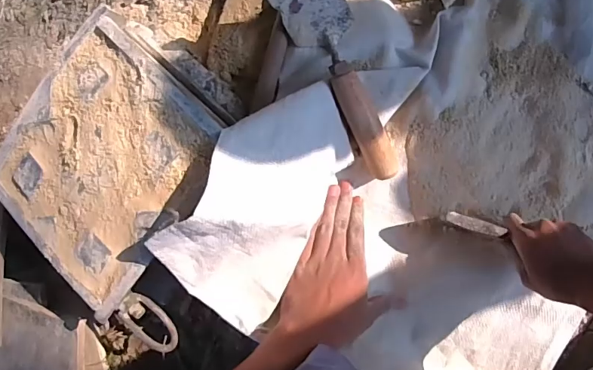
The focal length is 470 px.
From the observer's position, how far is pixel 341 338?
0.450 m

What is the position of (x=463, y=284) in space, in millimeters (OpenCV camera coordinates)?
(199, 116, 520)

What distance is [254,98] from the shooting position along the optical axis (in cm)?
51.5

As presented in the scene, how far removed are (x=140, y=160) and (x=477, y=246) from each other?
38.7 cm

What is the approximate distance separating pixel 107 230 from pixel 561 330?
0.532 metres

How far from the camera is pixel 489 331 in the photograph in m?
0.491

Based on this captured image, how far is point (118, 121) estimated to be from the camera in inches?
17.02

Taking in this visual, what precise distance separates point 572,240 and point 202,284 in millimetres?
370

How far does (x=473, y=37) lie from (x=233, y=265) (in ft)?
1.202

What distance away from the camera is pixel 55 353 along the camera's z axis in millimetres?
519

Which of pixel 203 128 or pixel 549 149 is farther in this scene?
pixel 549 149

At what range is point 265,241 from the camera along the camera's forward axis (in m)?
0.446

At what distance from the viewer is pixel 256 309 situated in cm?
46.7

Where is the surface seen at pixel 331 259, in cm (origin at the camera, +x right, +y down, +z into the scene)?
(3.6, 7.8, 48.3)

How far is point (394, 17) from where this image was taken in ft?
1.653

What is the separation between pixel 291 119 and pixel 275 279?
0.162 m

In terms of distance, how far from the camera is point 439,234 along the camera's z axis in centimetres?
52.3

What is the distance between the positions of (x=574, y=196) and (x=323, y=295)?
1.076 feet

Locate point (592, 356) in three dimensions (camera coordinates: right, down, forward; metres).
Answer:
(0.371, 0.204, 0.469)

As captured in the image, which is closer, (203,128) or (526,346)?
(203,128)
